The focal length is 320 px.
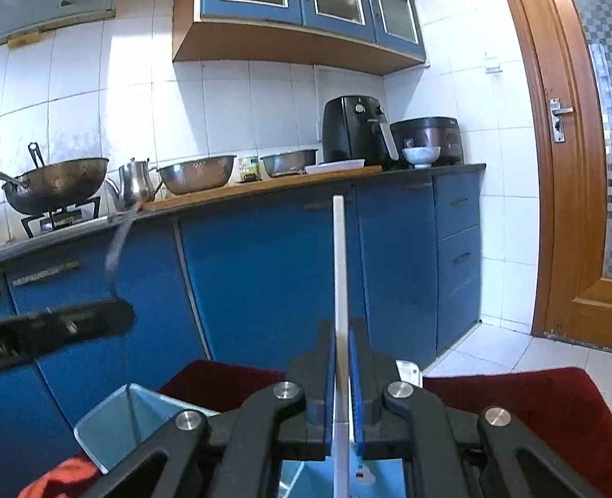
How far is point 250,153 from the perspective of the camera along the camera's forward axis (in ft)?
3.911

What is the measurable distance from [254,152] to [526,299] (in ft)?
4.468

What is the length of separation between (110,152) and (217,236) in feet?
2.047

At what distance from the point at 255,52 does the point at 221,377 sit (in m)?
1.129

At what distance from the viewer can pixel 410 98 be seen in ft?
4.756

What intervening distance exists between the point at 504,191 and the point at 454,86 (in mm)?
547

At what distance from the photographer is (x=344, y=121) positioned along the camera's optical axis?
3.506 feet

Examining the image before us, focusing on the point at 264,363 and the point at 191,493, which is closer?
the point at 191,493

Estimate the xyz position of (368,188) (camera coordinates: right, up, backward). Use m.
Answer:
(0.174, 0.170, -0.867)

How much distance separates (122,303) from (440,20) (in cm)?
168.4

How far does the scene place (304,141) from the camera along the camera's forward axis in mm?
1326

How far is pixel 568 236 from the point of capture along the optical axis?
0.969m

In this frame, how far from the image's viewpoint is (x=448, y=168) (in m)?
1.060

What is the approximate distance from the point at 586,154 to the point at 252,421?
1.376m

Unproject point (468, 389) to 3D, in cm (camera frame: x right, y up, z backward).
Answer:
(18.2, -16.2, -30.2)

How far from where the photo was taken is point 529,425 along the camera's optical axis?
21.9 centimetres

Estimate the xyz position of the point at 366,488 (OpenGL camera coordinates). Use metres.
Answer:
(0.026, -0.117, -0.121)

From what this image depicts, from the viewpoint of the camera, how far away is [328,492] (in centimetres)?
12.9

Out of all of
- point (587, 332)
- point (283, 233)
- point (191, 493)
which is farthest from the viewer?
point (587, 332)

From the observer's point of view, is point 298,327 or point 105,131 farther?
point 105,131

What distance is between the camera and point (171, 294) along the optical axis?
1.951 feet

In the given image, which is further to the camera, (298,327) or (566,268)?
(566,268)

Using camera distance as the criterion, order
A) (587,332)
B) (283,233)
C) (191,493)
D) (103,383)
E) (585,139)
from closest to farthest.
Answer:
(191,493) → (103,383) → (283,233) → (585,139) → (587,332)
